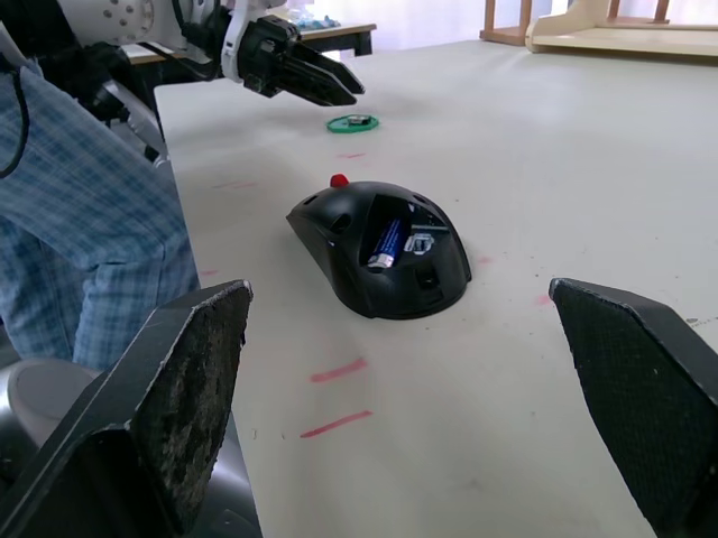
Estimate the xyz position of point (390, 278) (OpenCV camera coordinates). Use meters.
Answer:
(0.012, 0.007, 0.181)

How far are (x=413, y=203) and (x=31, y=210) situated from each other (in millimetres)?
668

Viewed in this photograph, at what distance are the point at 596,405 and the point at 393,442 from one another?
6.3 cm

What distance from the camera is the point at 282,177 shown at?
12.80 inches

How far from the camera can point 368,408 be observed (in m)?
0.142

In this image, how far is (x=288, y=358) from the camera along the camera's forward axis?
0.166 metres

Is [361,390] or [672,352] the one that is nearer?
[672,352]

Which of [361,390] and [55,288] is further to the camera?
[55,288]

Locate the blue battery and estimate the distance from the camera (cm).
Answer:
(386, 241), 19.6 cm

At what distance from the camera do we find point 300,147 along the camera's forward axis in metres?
0.381

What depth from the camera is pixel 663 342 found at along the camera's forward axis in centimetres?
6.7

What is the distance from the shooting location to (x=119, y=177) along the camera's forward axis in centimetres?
66.8

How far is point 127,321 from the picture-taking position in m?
0.733

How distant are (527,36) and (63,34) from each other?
0.685 meters

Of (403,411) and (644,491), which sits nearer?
(644,491)

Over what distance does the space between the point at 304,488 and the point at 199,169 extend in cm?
28.9

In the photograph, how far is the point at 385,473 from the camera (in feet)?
0.399

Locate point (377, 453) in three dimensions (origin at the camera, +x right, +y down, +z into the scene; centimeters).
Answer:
(0.5, 5.6, 12.7)
